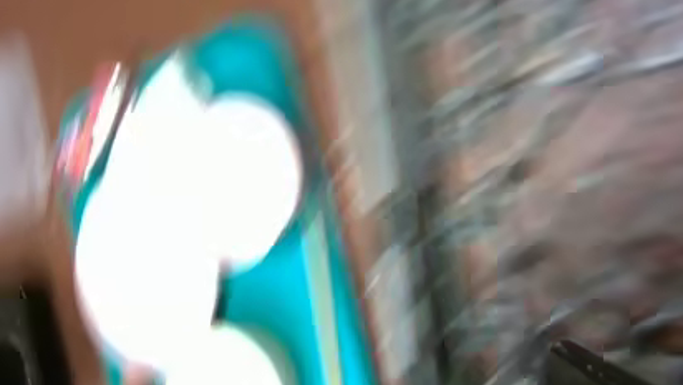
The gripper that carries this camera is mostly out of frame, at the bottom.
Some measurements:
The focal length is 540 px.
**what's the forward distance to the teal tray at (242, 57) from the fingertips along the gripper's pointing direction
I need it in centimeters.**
Around 38.7 cm.

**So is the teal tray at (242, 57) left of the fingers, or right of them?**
Left.

